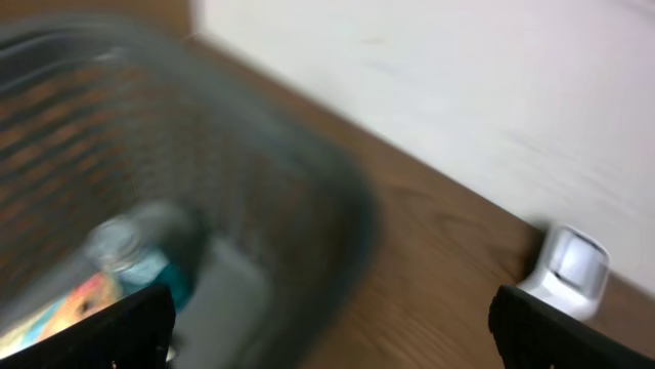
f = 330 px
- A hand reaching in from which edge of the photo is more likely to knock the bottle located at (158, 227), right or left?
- Left.
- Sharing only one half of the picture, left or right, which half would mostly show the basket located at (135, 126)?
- Left.
